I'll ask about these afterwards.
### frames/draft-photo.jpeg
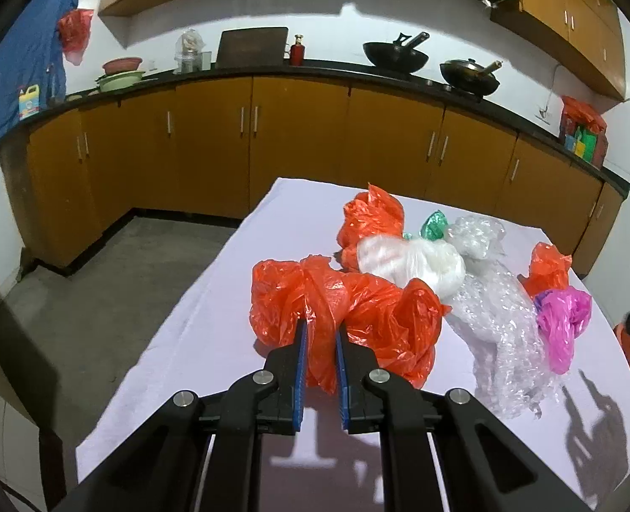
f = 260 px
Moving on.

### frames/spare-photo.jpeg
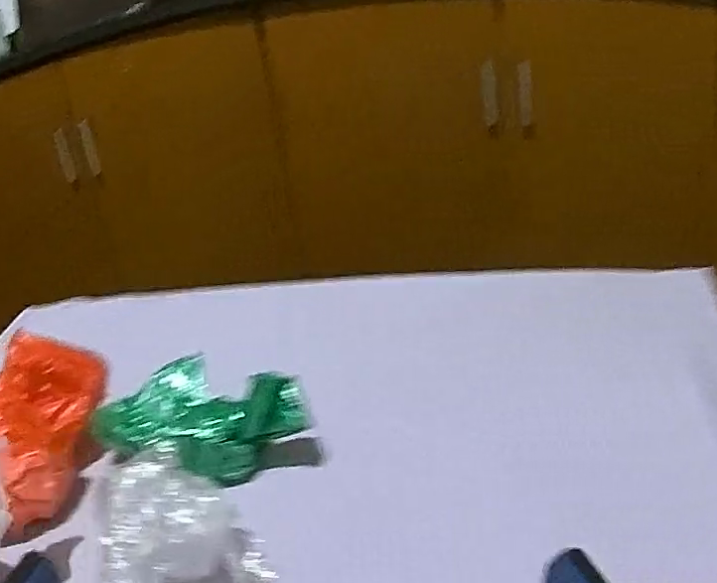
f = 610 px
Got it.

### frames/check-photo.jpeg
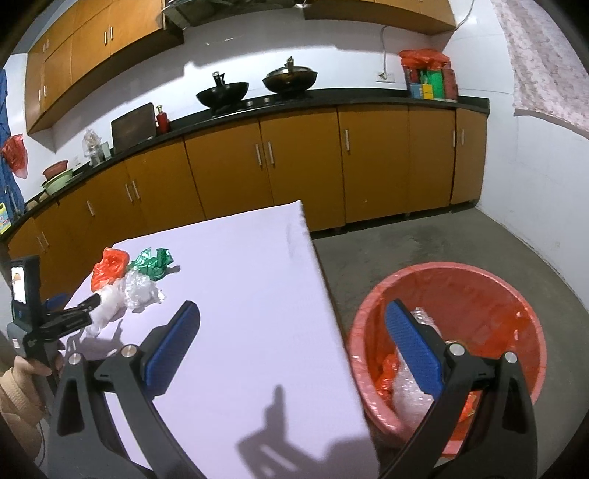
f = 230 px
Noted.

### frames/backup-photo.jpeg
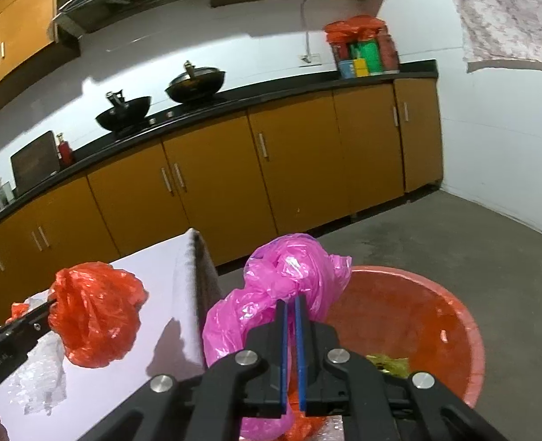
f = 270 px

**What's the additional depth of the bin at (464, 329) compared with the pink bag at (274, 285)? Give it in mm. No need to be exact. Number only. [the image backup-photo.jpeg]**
86

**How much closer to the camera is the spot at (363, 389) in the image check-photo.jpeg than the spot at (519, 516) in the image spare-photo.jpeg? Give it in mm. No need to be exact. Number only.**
76

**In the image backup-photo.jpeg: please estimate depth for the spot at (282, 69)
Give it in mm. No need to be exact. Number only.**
1581

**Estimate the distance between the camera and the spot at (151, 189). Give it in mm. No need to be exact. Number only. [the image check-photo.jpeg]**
1024

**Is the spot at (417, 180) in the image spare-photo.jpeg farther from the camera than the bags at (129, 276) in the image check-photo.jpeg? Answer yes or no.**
Yes.

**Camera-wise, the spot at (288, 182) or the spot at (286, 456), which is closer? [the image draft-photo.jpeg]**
spot at (286, 456)

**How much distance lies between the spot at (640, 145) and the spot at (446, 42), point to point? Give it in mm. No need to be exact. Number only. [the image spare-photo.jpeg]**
359

